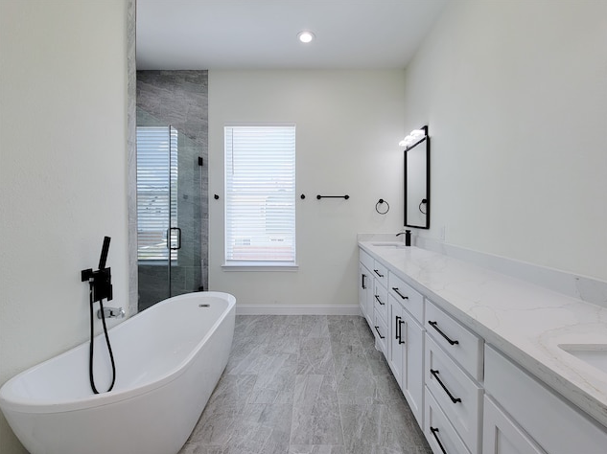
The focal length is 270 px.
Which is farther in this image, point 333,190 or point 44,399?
point 333,190

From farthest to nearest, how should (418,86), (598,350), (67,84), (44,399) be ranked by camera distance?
(418,86), (67,84), (44,399), (598,350)

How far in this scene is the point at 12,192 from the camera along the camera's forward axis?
106 centimetres

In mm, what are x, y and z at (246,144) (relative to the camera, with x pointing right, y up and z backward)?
(-682, 997, -3285)

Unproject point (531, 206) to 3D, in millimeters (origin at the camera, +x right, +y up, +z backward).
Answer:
(1135, 103, -1359)

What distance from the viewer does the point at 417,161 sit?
2.81 m

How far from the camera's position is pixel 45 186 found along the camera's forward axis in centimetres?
119

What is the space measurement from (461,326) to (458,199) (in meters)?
1.33

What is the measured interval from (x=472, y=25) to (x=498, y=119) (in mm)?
789

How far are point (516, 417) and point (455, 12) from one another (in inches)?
102

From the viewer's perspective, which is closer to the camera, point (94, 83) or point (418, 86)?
point (94, 83)

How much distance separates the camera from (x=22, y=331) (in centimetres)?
110

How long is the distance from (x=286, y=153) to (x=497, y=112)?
2.16 m

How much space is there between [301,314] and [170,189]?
6.57ft

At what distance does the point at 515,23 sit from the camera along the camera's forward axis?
1464mm

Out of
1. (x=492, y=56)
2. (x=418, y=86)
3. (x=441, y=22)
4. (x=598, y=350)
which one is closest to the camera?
(x=598, y=350)

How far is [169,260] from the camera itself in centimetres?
268

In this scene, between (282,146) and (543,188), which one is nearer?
(543,188)

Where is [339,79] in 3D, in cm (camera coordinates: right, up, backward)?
(43, 175, -323)

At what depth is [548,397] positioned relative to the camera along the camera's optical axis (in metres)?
0.64

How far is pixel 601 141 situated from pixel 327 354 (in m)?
2.15

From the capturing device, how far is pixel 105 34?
154 centimetres

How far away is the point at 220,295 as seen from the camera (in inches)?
89.5
